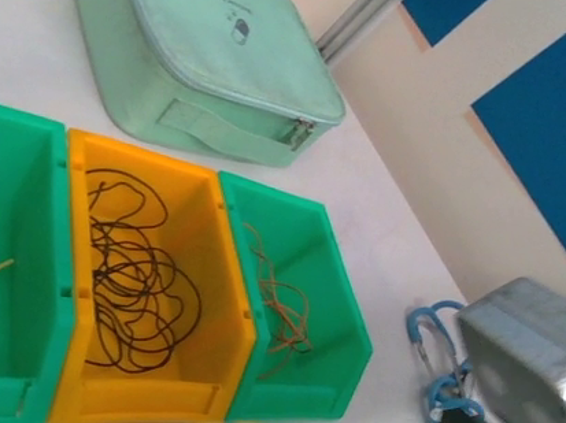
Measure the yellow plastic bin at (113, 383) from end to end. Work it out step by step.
Physical size: about 18.0 cm
Opposite edges: (149, 420), (167, 158)
Size in pixels = sqrt((167 - 149)^2 + (420 - 158)^2) = 263 px
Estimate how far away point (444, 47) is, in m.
0.806
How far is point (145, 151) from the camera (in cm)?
38.0
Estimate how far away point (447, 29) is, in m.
0.802
